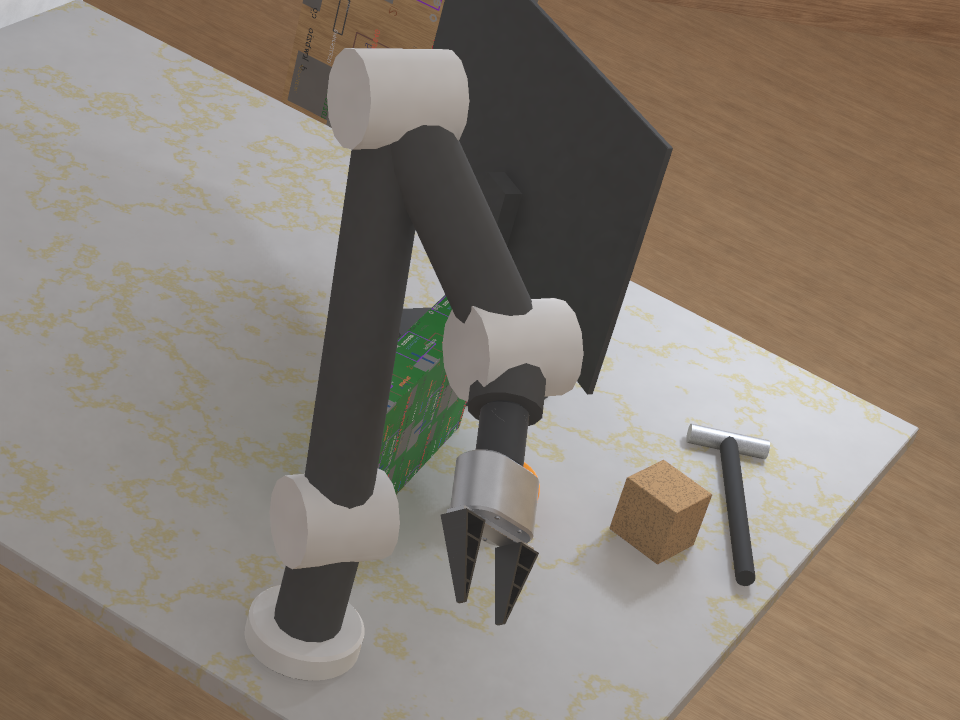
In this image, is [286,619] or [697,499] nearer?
[286,619]

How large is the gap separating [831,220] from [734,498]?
2549 millimetres

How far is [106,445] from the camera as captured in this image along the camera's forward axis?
2718 mm

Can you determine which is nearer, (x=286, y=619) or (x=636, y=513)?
(x=286, y=619)

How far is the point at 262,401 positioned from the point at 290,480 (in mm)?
513

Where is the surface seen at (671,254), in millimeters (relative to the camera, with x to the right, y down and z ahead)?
(429, -236, 5019)

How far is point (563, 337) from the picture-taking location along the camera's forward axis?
2.241 meters

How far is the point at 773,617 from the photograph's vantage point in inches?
157.17

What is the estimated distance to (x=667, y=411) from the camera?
3.088 meters

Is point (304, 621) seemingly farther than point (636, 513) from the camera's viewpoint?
No

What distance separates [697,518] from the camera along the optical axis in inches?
110.32

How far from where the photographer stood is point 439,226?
7.250 ft

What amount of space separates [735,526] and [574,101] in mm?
578

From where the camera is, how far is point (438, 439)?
285.6 cm

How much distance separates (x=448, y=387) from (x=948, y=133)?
3.463 m

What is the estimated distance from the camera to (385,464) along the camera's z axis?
266.6cm

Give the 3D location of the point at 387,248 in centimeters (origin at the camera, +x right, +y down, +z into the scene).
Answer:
(-9.3, -11.2, 224.7)
